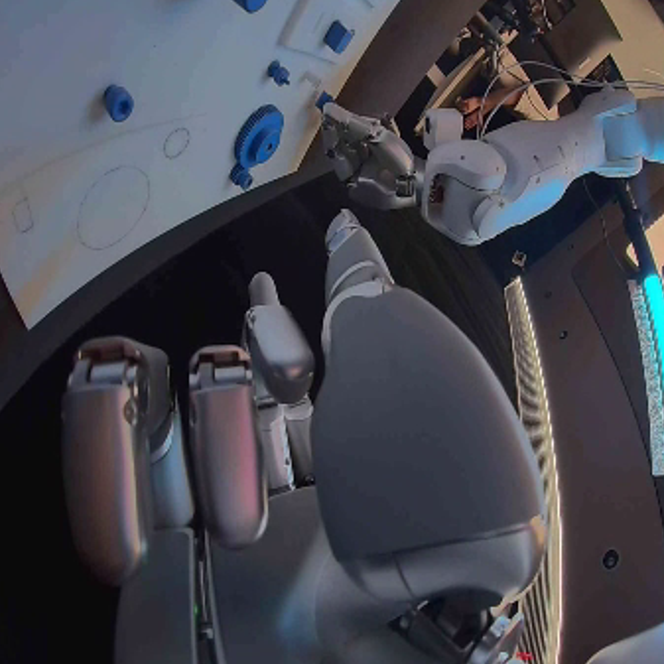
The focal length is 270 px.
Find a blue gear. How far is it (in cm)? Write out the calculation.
Pixel: (259, 136)
Edge pixels: (236, 182), (274, 106)
Span in the image = sqrt((274 - 236)^2 + (182 - 106)^2) = 85 px
True span ≈ 7.6 cm
Depth = focal length * true span / span in the image = 270 * 7.6 / 85 = 24.1 cm
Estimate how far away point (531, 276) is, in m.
2.325
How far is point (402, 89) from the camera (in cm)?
52.7
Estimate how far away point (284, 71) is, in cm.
18.9
